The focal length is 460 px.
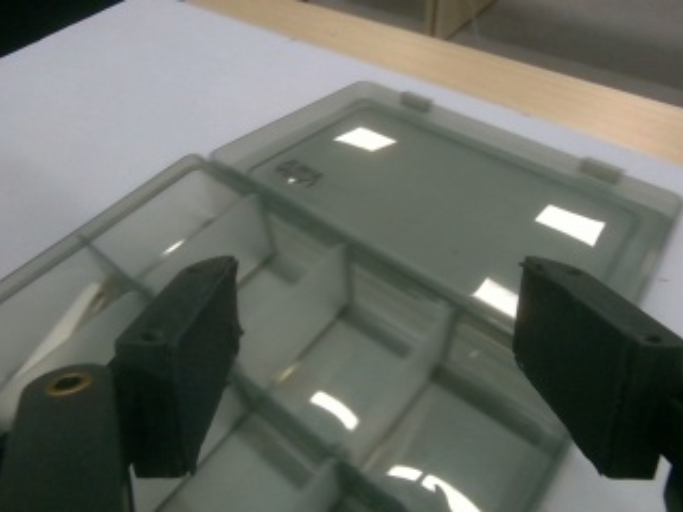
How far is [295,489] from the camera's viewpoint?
0.16 m

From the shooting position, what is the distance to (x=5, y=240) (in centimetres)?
25.1

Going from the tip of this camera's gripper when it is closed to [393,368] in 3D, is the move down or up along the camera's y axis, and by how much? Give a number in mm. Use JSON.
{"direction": "down", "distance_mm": 38}

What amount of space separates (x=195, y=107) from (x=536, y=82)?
0.26 m

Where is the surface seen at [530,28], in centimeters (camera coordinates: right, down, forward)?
(70.5, -84.9, 173.0)

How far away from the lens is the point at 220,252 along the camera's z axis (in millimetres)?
200

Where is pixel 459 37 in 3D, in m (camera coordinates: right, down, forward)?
(0.436, -0.806, 1.707)

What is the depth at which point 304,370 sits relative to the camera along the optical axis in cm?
19.2

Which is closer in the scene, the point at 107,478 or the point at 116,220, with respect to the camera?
the point at 107,478

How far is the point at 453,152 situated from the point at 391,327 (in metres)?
0.12

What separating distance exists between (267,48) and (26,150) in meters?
0.19

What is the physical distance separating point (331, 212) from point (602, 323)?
0.18 metres

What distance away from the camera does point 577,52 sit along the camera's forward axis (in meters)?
1.60

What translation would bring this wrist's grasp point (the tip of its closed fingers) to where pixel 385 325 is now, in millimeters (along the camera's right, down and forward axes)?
(11, 22, 91)

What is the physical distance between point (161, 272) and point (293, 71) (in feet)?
0.74

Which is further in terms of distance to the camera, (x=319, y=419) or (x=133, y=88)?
(x=133, y=88)

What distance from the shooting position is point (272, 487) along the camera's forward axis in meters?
0.17

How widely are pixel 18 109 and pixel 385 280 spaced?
315 millimetres

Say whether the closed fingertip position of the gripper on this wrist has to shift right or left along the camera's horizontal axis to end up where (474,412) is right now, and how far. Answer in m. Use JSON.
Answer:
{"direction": "right", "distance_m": 0.043}

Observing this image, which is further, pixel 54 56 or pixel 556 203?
pixel 54 56

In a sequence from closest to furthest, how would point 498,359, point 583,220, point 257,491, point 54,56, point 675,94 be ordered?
point 257,491 → point 498,359 → point 583,220 → point 54,56 → point 675,94

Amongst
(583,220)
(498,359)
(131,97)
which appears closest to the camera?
(498,359)

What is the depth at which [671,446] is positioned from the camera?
2.63 inches

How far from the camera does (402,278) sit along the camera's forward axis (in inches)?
7.06

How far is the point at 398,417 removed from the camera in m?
0.18

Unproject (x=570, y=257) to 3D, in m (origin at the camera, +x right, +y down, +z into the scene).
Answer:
(0.110, 0.001, 0.223)

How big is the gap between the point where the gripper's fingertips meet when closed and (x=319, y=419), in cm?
8.7
